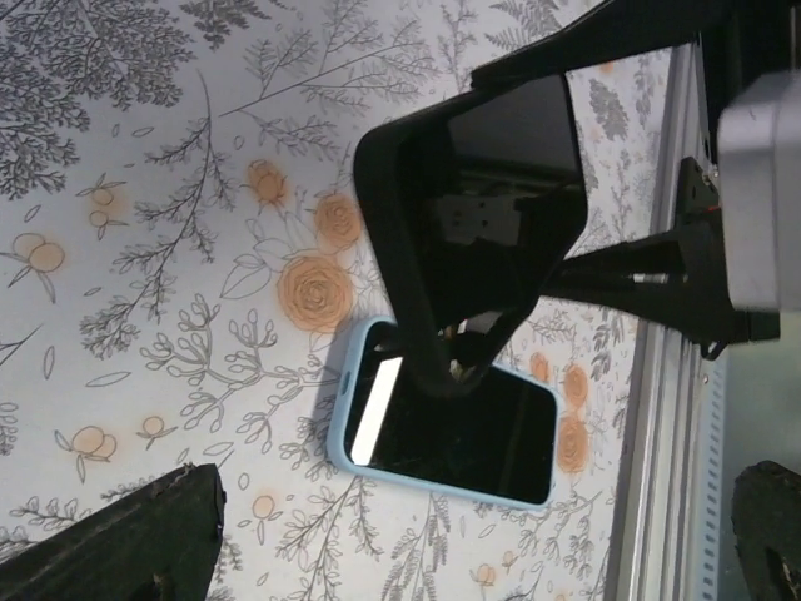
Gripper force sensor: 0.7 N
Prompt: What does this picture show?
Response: It shows a phone in a light blue case lying on a white surface printed with plants and flowers, with black robot parts reaching in above it.

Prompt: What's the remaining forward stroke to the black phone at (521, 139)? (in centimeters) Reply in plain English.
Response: Around 12.8 cm to go.

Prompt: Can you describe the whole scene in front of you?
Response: A phone in a pale blue case lies face up on a white surface decorated with grey line-drawn plants and orange flowers. A black and grey mechanical assembly reaches in from the upper right and partly covers the phone, while dark gripper fingers show at the lower corners. Along the right side there is a metallic rail with a greenish area beyond it.

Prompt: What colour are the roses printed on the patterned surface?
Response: The printed roses are orange.

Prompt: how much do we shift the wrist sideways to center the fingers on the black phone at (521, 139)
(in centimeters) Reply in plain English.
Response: Maybe 1.6 cm to the right.

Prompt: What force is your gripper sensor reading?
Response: It reads 0.7 N.

